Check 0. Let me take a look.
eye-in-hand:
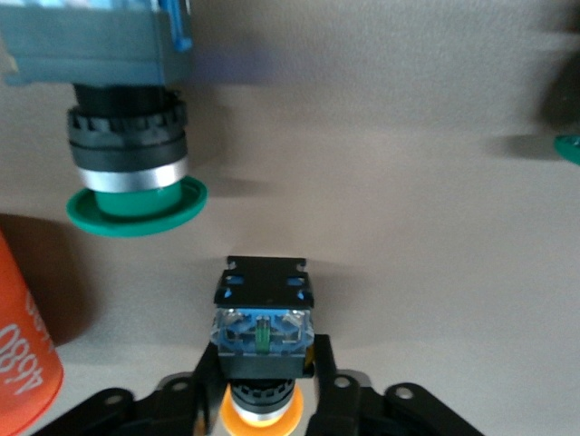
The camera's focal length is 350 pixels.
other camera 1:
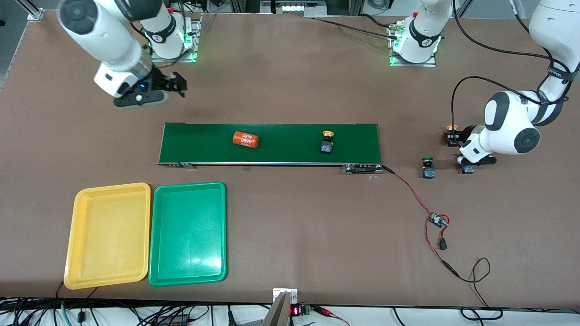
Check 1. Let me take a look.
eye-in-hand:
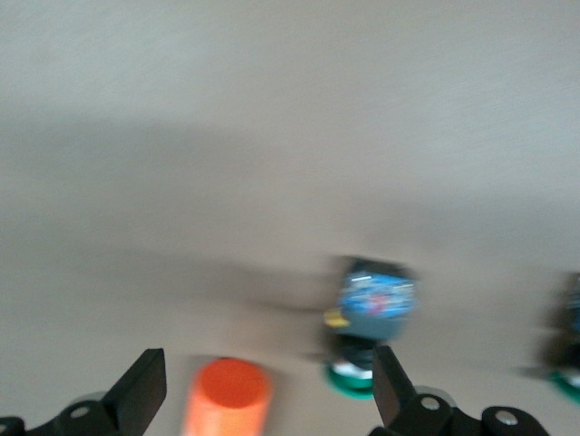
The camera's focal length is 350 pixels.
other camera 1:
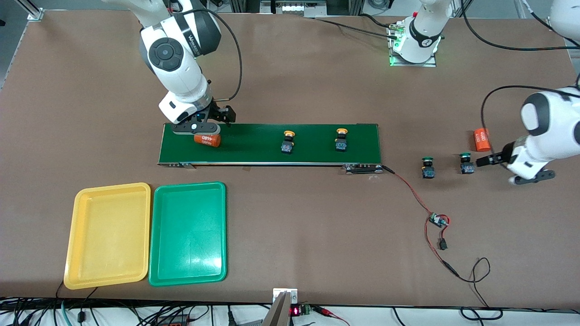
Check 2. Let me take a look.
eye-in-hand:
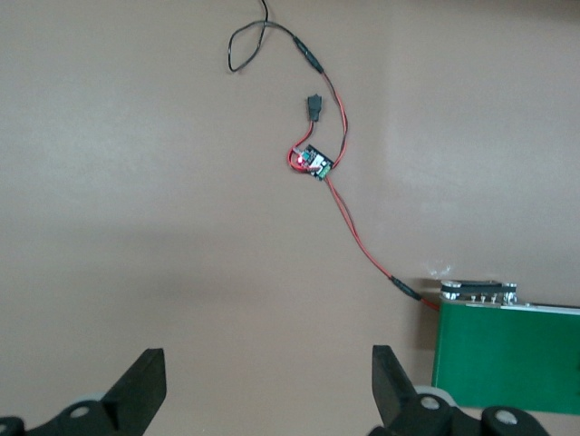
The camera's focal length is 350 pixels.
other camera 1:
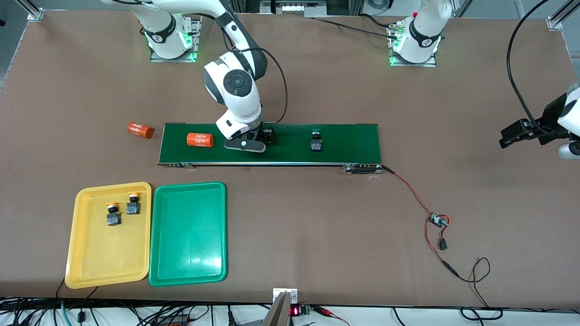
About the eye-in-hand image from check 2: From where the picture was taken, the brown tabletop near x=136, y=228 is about 56.4 centimetres away.
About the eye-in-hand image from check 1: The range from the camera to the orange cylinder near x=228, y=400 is 20.9 centimetres.
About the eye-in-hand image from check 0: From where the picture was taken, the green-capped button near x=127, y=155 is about 8.7 centimetres away.
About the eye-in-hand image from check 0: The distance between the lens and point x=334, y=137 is 11.6 centimetres.
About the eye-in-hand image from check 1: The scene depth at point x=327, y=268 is 22.1 centimetres.
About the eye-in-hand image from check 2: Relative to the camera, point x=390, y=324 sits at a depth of 56.9 centimetres.
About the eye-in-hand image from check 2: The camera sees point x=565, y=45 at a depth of 53.0 centimetres.
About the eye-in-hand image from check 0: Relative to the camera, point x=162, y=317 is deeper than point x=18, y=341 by 3.1 centimetres.
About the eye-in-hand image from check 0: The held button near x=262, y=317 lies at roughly 12.8 centimetres from the camera.
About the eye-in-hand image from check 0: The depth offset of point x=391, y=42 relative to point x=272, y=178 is -2.2 centimetres.
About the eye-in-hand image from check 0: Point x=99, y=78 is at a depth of 7.8 centimetres.
